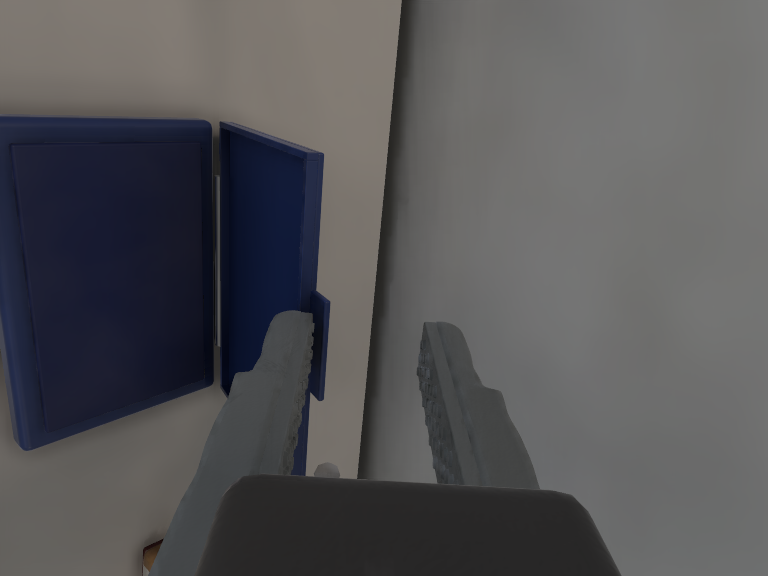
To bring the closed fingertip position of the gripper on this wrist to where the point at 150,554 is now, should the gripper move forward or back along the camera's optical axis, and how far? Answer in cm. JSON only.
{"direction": "forward", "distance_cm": 8.2}

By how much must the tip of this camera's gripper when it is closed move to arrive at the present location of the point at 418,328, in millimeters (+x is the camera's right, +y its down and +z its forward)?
(25, 7, 159)

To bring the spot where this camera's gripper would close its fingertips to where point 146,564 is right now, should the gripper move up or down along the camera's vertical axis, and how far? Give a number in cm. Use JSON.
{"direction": "down", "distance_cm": 10.4}

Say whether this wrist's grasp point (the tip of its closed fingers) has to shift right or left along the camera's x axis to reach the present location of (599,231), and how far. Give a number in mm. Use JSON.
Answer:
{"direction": "right", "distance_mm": 97}

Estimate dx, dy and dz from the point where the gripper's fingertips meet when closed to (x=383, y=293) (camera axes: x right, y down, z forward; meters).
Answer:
(0.005, -0.013, 0.172)

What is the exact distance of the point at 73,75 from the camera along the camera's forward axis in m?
0.180

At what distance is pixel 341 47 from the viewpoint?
255 mm

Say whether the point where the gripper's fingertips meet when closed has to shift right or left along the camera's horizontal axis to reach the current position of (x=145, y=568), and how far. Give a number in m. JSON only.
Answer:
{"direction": "left", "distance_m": 0.099}

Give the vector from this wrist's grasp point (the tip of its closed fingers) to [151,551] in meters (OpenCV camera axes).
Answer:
(-0.097, 0.099, 0.083)

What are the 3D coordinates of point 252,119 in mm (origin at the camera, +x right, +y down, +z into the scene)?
(-53, -68, 232)

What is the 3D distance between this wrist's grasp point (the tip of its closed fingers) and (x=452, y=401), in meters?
0.048

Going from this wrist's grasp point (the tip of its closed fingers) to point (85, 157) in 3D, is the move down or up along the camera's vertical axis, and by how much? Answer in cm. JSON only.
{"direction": "up", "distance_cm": 5.6}

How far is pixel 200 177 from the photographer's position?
208mm

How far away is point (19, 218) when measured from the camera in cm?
16.9

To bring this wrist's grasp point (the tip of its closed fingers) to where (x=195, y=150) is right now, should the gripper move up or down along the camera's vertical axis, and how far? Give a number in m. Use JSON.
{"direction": "up", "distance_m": 0.065}

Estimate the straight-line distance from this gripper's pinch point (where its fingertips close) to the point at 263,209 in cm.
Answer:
5.8

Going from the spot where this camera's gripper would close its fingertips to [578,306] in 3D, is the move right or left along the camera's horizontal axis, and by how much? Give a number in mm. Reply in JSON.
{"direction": "right", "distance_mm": 93}
